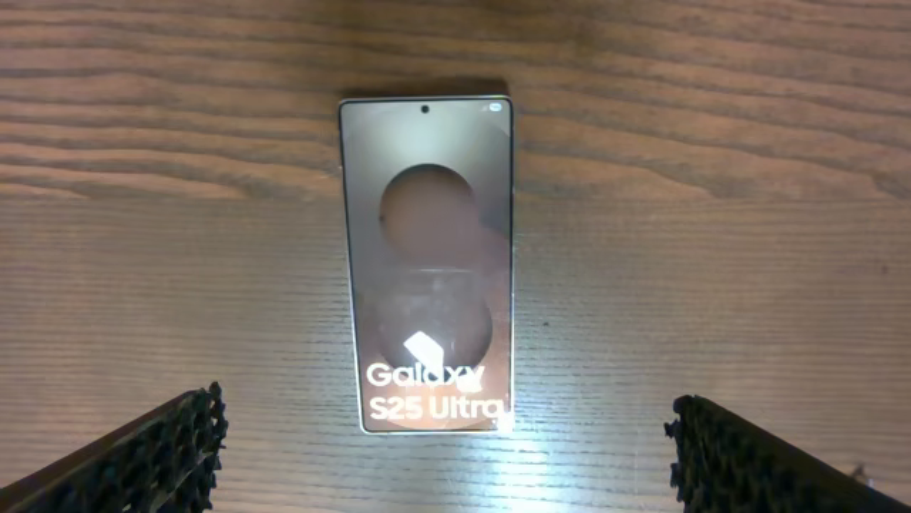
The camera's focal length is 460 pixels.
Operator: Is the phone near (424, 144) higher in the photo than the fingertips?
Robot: yes
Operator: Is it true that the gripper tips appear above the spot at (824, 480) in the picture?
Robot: yes
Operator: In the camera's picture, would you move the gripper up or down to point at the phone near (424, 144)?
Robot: up
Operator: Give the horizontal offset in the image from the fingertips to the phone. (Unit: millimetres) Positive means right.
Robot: -15
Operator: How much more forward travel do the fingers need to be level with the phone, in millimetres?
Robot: 132
